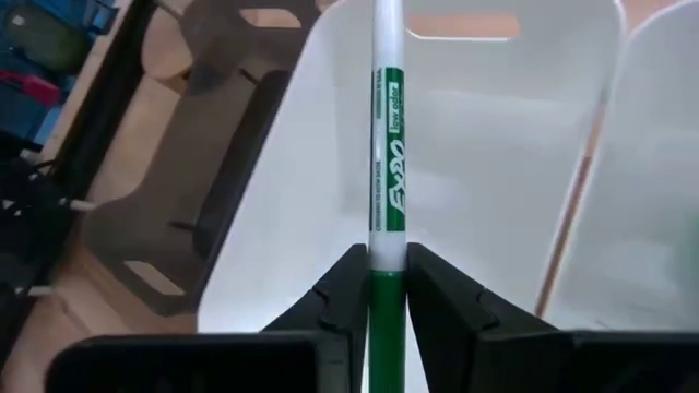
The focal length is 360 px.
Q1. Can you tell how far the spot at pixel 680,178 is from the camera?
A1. Its depth is about 15.8 cm.

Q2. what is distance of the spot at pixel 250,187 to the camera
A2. About 17.6 cm from the camera.

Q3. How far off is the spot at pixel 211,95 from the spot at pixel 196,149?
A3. Approximately 5.1 cm.

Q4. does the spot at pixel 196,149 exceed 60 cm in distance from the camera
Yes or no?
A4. no

